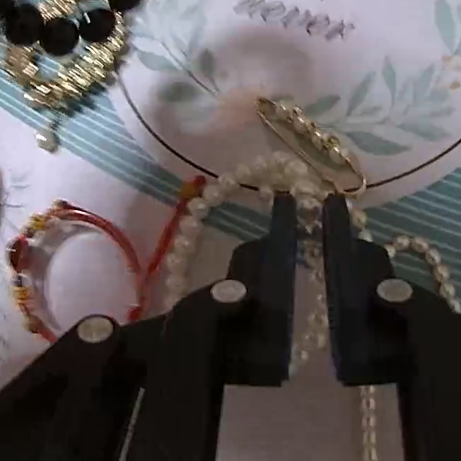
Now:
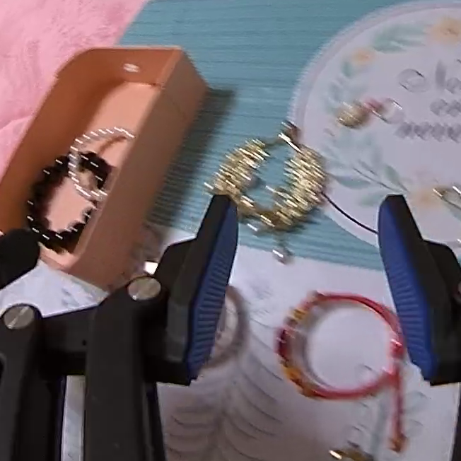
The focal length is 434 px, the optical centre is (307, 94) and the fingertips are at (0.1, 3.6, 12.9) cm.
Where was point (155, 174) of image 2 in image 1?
out of view
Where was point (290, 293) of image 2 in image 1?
[42, 193]
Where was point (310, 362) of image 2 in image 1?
[46, 289]
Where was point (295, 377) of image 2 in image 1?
[22, 301]
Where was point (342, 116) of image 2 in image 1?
out of view
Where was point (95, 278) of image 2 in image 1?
out of view
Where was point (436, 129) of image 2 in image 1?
[291, 13]
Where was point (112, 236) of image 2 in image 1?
out of view
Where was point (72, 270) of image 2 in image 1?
out of view
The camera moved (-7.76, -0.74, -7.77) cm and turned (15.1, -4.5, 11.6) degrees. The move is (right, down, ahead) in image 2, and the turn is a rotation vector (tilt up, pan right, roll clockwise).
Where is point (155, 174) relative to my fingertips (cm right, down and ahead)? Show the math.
In image 1: out of view, so can't triangulate
Depth: about 28.8 cm
Right of the camera: about -10.7 cm
Down from the camera: about 5.6 cm
Offset = (right, down, depth) - fingertips = (-10.7, 5.6, 28.8) - (0.1, 3.6, 12.9) = (-10.8, 2.0, 15.9) cm
Between the fingers? no
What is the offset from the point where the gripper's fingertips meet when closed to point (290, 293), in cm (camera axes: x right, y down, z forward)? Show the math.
In image 1: (42, 193)
Lens distortion: too large to triangulate
Depth: about 22.7 cm
Right of the camera: about -1.0 cm
Down from the camera: about 11.3 cm
Offset = (right, down, depth) - fingertips = (-1.0, 11.3, 22.7) - (0.1, 3.6, 12.9) = (-1.1, 7.7, 9.8) cm
Between the fingers? no
